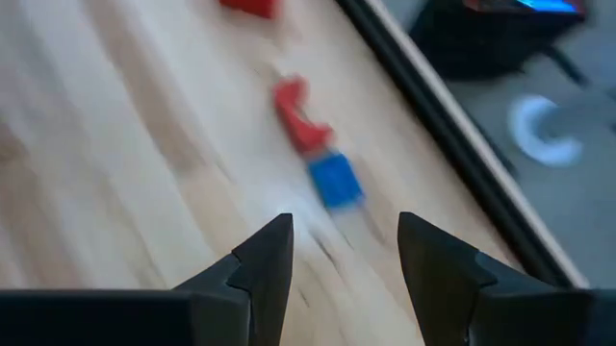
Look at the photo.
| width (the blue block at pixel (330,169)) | 1.3 in |
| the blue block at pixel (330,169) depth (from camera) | 10.3 in |
